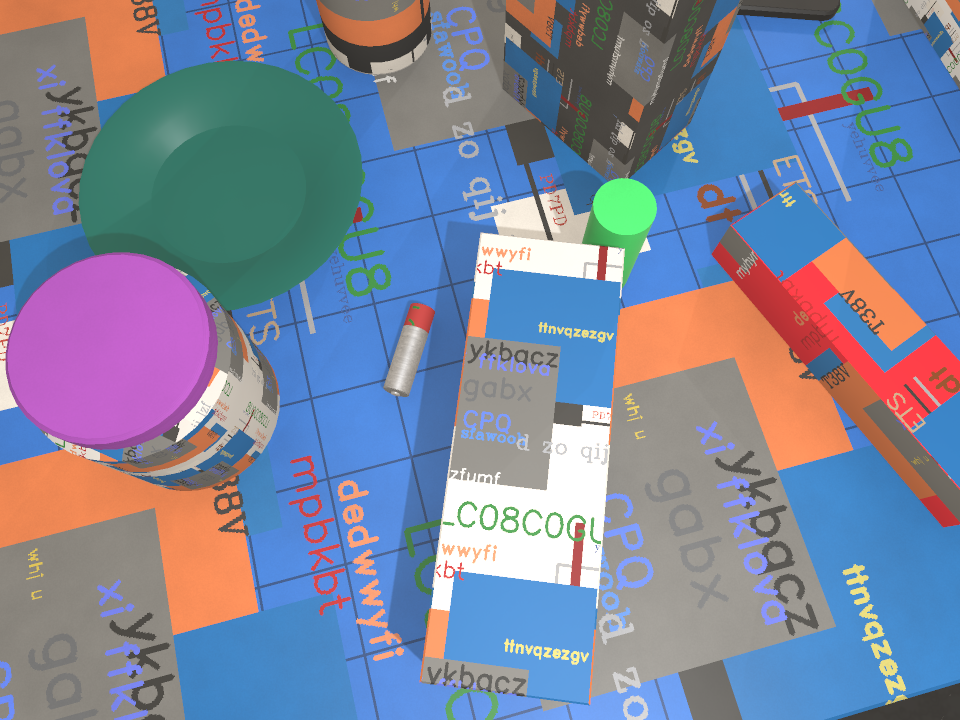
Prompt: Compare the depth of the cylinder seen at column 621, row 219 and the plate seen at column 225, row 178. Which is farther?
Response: plate

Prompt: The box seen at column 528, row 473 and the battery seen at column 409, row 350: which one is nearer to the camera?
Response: box

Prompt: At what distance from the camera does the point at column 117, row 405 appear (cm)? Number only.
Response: 31.5

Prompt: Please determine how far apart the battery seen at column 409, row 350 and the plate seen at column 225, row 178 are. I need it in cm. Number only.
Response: 15.7

